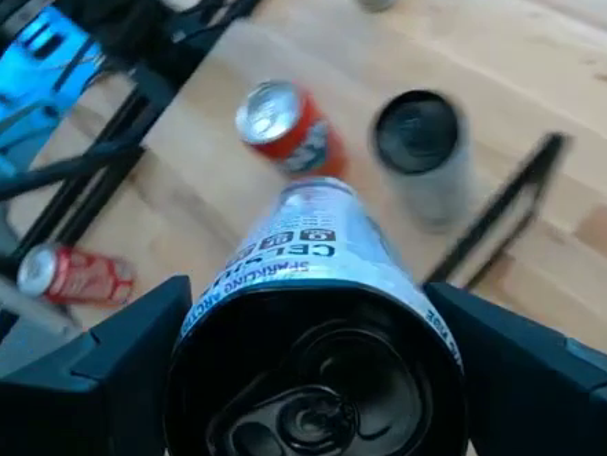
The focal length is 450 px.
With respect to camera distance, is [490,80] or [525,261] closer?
[525,261]

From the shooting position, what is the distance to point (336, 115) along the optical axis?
48.9cm

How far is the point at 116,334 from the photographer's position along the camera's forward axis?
0.073 metres

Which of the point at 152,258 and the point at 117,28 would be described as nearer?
the point at 117,28

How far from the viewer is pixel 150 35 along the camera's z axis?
1.700ft

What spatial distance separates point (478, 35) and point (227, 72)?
0.284 m

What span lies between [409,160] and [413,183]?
0.016 m

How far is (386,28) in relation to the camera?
52.4 centimetres

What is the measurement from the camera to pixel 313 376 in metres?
0.079

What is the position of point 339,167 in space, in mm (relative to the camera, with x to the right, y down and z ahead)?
(33, -58, 430)

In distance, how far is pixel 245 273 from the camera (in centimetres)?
8.3

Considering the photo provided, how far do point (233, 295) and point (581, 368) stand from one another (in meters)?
0.055

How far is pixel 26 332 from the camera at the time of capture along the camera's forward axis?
64.6cm

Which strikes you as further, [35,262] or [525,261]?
[35,262]

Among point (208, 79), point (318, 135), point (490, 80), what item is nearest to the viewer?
point (318, 135)

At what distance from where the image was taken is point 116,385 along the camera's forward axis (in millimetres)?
61

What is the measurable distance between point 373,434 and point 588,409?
3.3 centimetres

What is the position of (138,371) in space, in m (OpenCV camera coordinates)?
(-0.026, 0.022, 0.068)

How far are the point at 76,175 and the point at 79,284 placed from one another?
0.155 metres

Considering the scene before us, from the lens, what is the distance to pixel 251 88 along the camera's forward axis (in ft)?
1.729

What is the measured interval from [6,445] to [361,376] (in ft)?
0.182

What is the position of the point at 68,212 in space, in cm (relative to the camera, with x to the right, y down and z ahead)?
(-35.1, -2.3, 64.9)

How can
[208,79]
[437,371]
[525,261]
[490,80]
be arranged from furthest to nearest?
1. [208,79]
2. [490,80]
3. [525,261]
4. [437,371]
